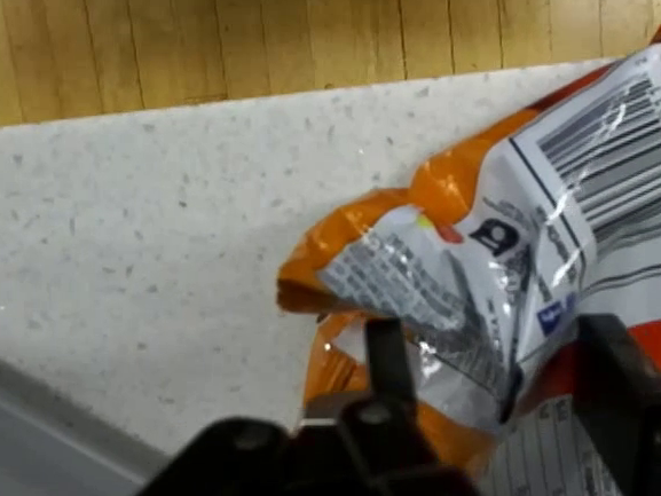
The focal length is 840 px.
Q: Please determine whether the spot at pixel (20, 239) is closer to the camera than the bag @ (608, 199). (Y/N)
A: N
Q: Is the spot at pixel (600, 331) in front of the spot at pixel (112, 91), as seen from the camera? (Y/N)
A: Y
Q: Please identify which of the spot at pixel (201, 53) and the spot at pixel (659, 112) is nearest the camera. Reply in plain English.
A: The closer one is the spot at pixel (659, 112).
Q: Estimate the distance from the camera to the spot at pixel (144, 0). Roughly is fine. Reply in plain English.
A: Close to 109 cm.
